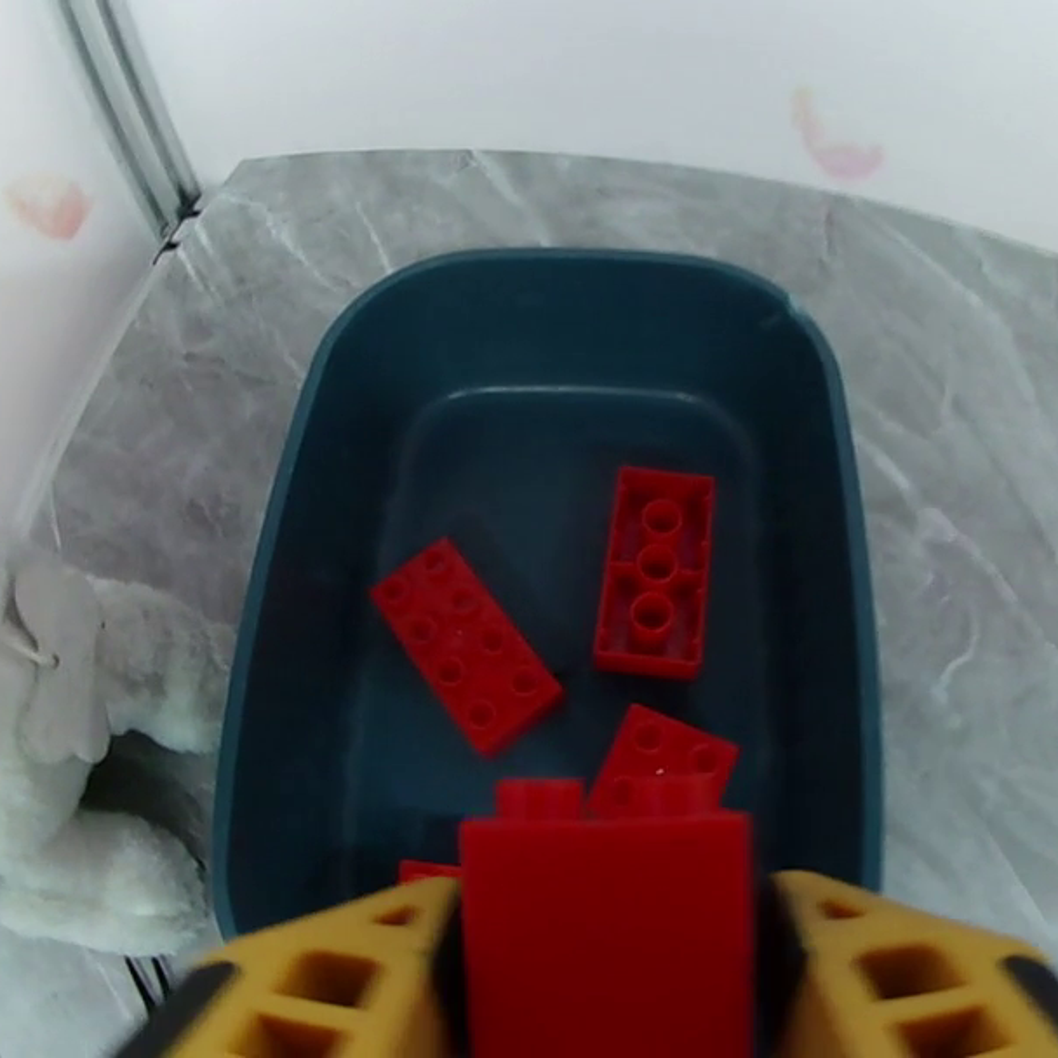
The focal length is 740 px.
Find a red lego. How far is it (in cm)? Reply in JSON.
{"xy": [456, 634], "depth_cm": 22.0}
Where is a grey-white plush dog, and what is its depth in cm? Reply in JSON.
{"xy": [65, 658], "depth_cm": 14.6}
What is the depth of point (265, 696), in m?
0.17
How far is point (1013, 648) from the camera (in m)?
0.24
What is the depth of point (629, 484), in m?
0.24
